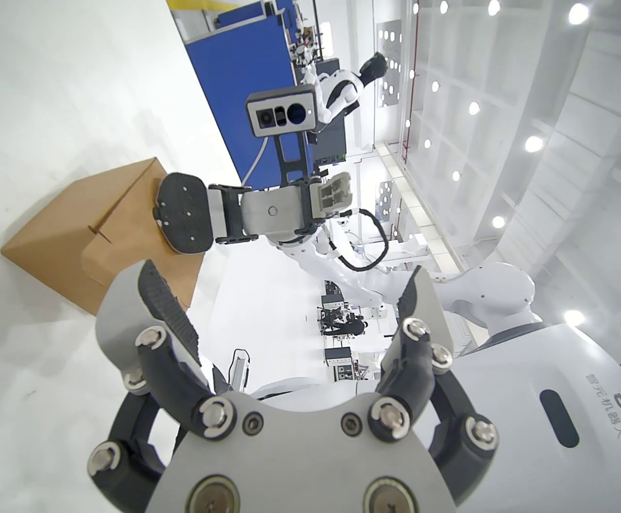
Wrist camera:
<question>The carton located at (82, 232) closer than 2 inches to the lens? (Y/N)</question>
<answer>N</answer>
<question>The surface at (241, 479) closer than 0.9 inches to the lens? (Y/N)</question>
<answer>N</answer>
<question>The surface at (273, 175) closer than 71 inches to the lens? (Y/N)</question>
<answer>Y</answer>
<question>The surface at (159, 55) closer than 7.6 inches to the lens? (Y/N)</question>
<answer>N</answer>
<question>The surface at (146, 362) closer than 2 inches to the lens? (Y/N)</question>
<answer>N</answer>
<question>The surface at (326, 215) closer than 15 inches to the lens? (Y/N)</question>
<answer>Y</answer>
